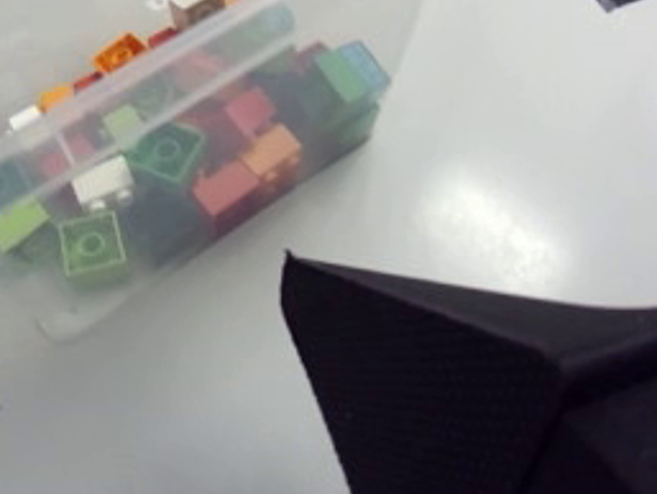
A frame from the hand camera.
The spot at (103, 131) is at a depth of 14.6 cm.
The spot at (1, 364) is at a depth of 27.2 cm.
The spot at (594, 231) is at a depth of 34.4 cm.
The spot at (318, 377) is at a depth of 10.2 cm.
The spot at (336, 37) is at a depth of 23.6 cm.
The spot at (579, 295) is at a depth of 32.5 cm.
